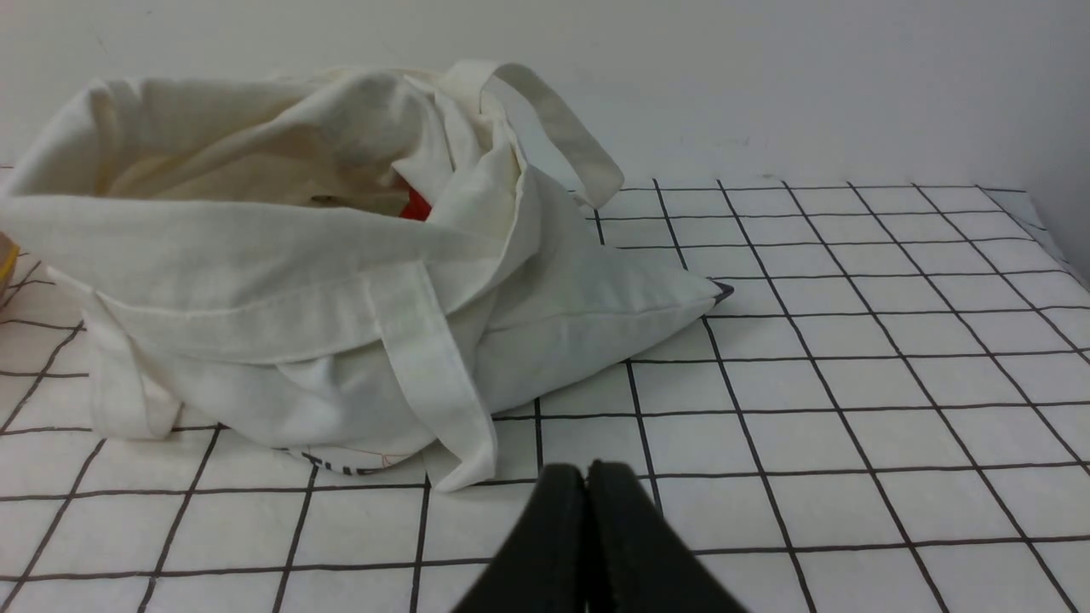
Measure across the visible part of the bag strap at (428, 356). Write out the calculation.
Physical size ≈ 9.5 cm
Edges: (395, 264), (474, 483)
Apparent size = √((474 − 395)² + (483 − 264)²) = 233 px
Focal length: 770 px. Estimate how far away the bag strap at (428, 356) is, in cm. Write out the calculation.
Distance = focal length × physical size / apparent size = 770 × 9.5 / 233 = 31.4 cm
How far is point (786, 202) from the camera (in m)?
0.534
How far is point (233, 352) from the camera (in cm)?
28.1
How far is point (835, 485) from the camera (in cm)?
33.3
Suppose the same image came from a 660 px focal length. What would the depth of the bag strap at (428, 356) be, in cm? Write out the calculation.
Distance = focal length × physical size / apparent size = 660 × 9.5 / 233 = 26.9 cm
